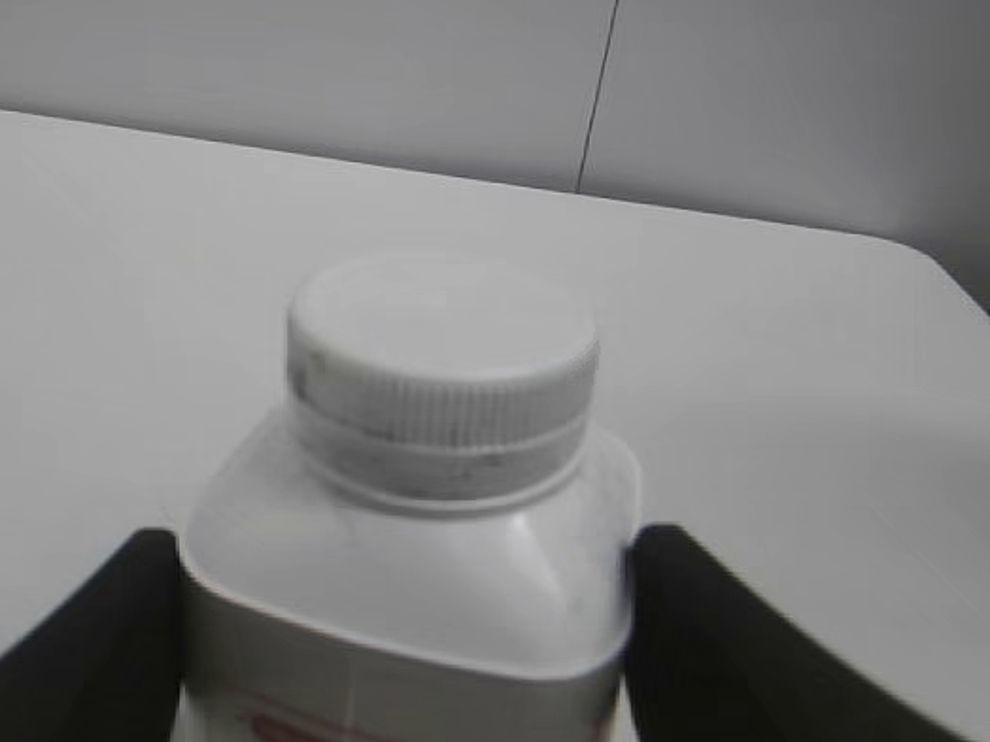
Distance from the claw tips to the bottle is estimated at 3 centimeters.
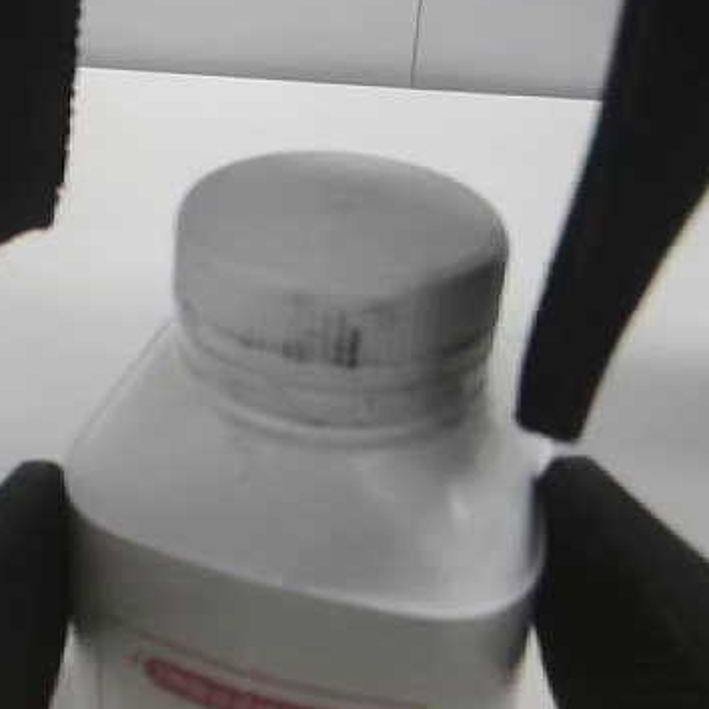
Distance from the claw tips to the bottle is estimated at 3 centimeters.
